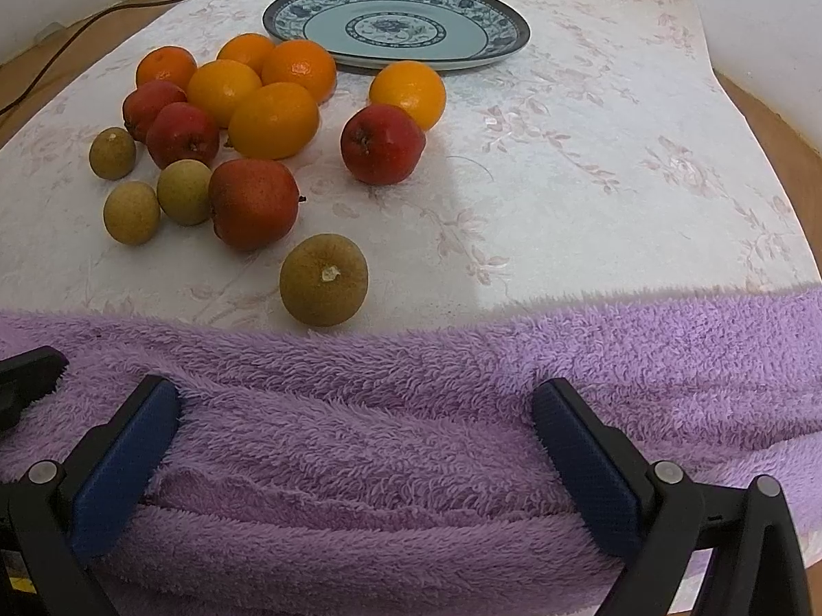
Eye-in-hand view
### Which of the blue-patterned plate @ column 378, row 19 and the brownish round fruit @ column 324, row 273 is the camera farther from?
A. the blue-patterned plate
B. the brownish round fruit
A

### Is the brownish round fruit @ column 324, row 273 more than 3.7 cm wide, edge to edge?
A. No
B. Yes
A

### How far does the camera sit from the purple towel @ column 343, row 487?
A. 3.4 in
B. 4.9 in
A

